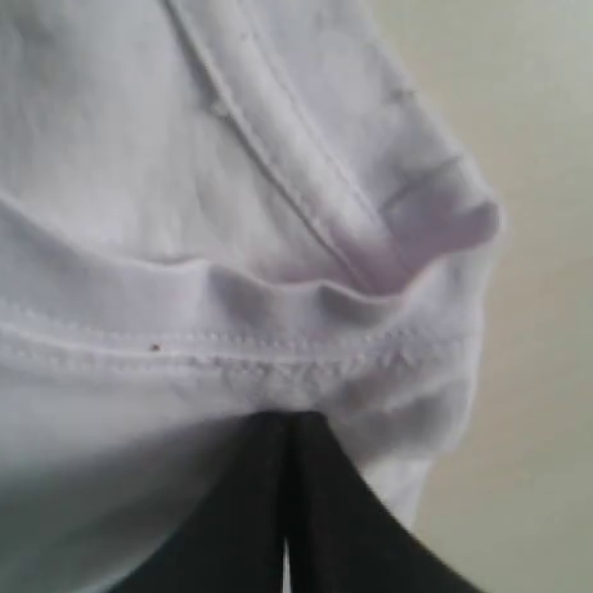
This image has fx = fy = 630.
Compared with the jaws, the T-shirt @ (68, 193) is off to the left.
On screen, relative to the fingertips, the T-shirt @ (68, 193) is higher.
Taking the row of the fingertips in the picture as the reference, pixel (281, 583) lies below it.
